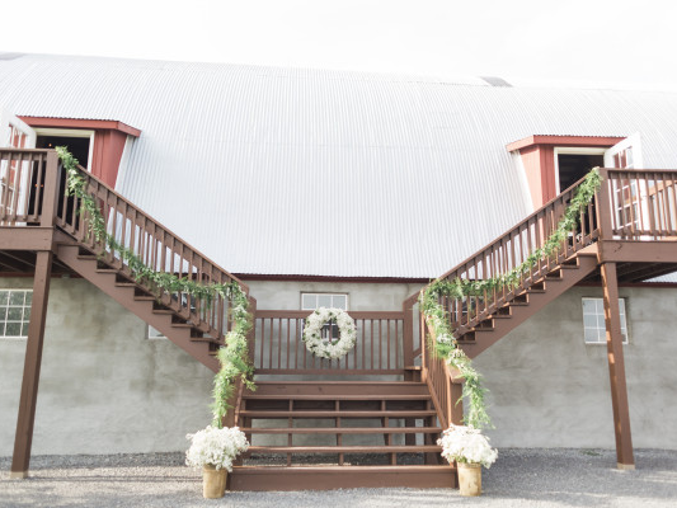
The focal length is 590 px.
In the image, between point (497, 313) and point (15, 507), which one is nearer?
point (15, 507)

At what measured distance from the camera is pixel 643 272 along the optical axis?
35.4 ft

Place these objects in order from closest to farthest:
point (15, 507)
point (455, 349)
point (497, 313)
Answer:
point (15, 507)
point (455, 349)
point (497, 313)

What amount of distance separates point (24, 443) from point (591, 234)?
9.20 m

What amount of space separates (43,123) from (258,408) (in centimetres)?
715

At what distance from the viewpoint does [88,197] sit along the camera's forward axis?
30.6 feet

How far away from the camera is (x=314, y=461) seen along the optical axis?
10198 mm

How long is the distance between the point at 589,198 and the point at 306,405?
5.68 m

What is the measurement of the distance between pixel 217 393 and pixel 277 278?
12.1ft

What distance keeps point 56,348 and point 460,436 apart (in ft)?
24.9

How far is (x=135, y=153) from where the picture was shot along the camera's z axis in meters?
12.7

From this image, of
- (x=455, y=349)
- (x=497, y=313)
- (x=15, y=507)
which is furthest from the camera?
(x=497, y=313)

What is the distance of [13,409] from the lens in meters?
10.7

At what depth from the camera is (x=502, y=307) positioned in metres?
9.98

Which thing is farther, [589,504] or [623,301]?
[623,301]

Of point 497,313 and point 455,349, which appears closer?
point 455,349

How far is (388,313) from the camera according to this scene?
10.6 metres

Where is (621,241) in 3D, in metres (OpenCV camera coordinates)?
(4.61, -0.20, 9.57)

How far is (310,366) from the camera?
36.4 ft

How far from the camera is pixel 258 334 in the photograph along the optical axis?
11.1 meters

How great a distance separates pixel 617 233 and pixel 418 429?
463cm

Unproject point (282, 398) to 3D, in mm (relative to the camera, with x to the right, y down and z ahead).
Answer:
(-859, 2219, 9092)

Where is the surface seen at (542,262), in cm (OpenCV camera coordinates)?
(344, 14, 990)
